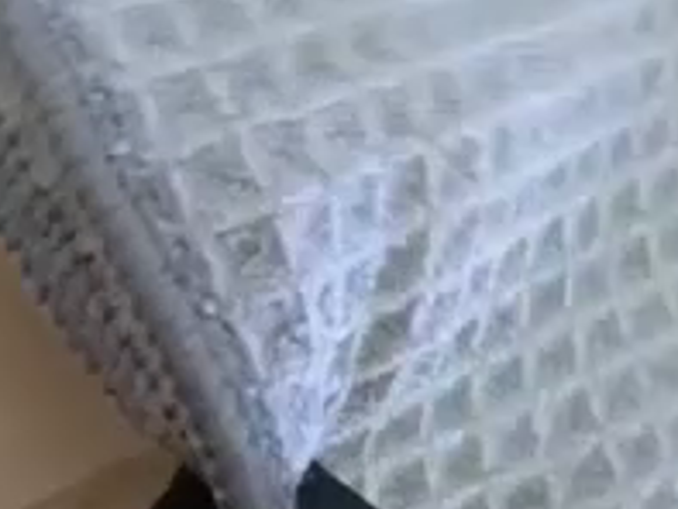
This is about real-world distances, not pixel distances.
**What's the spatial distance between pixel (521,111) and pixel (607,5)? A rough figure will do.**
2 cm or so.

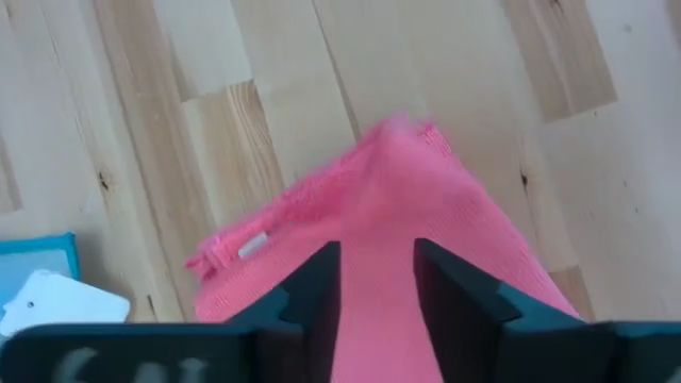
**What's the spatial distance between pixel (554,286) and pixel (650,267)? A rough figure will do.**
5 cm or so.

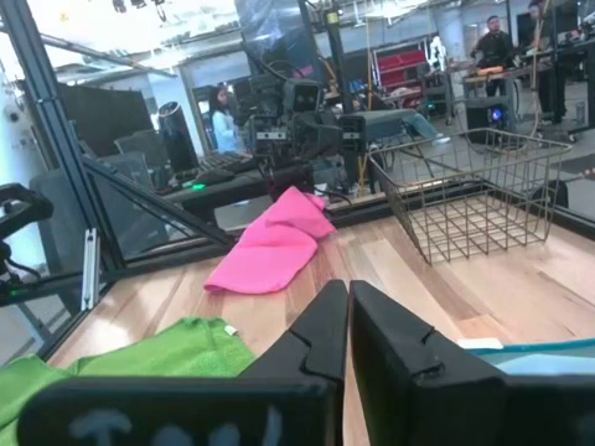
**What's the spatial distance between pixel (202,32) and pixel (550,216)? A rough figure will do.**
451 cm or so.

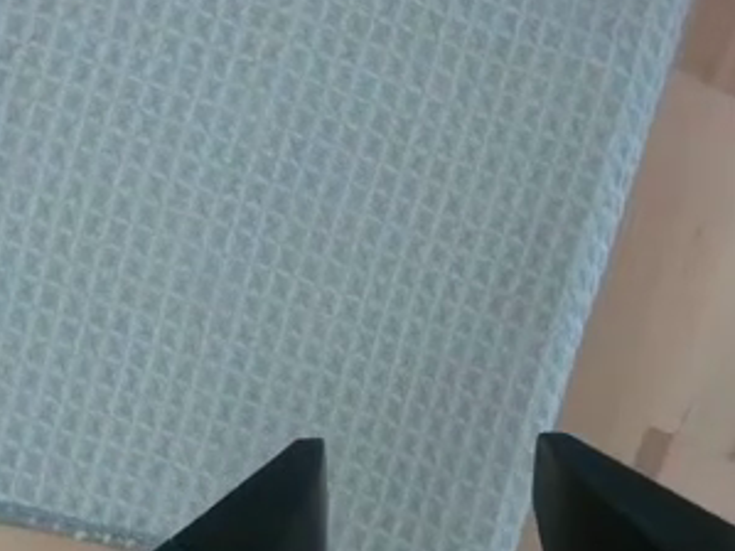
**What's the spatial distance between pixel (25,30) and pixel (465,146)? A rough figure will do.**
13 cm or so.

